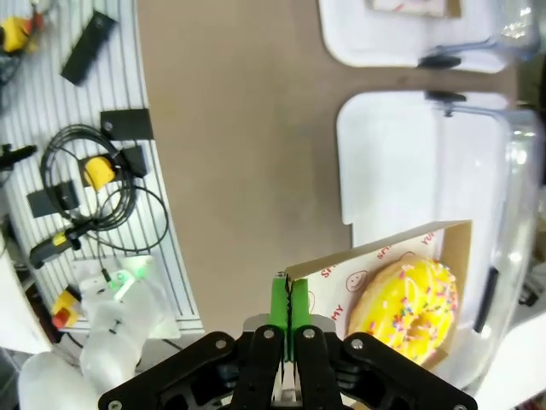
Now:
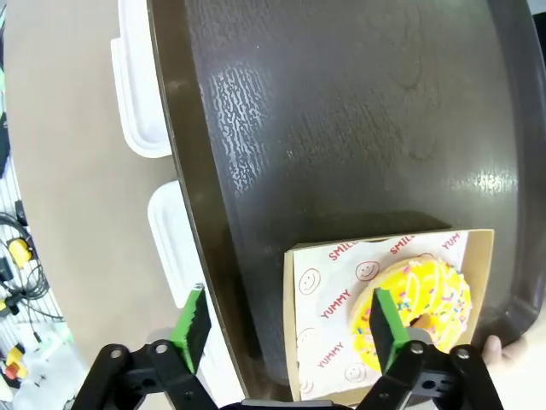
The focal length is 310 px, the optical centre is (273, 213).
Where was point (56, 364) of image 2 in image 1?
[132, 305]
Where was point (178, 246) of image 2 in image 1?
[356, 160]
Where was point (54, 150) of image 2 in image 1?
[211, 42]
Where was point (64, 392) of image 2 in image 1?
[141, 338]
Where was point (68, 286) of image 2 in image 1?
[197, 203]
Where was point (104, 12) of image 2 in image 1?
out of view
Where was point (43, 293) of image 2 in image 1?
[120, 222]
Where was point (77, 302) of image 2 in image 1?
[204, 223]
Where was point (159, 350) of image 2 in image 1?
on the gripper
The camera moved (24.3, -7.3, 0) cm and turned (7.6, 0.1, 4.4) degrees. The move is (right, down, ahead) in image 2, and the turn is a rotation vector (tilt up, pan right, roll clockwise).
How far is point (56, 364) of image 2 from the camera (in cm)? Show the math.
In image 1: (132, 305)
Lens distortion: too large to triangulate
Depth by eye ≈ 54.5 cm
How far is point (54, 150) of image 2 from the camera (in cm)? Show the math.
In image 1: (211, 42)
Lens distortion: too large to triangulate
Depth by eye ≈ 39.2 cm
